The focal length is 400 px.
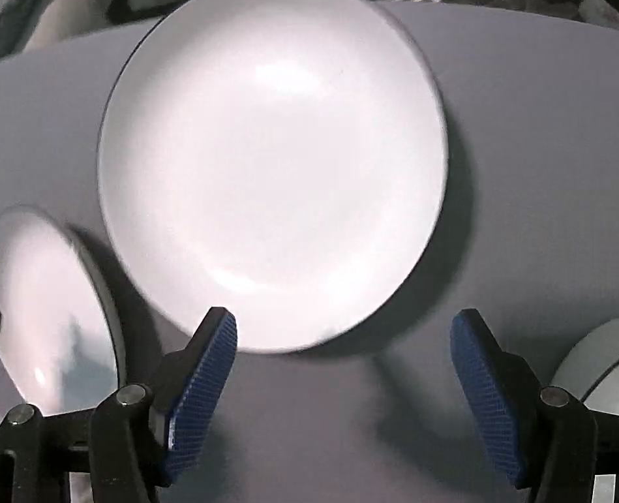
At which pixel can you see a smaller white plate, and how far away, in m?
(47, 309), 0.268 m

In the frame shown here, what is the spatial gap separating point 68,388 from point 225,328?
266 millimetres

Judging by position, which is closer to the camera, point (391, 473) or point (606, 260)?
point (606, 260)

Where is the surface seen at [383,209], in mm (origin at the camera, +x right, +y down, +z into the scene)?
(33, -18, 176)

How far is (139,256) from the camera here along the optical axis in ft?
0.648

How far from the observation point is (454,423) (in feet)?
0.649

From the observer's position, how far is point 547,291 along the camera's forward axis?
0.575 feet

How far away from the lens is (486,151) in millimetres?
174

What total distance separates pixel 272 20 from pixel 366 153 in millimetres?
78

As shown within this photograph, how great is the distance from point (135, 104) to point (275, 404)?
184mm

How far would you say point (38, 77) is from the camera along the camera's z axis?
0.251 m

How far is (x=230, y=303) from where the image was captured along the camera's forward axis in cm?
20.0

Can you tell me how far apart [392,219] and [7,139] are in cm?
32.7

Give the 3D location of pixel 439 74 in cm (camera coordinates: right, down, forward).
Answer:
(6.2, -8.5, 17.4)

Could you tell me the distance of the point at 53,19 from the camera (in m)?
0.558

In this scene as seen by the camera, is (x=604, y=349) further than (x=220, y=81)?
No

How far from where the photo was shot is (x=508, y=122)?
0.169m

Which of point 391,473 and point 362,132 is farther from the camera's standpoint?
point 391,473
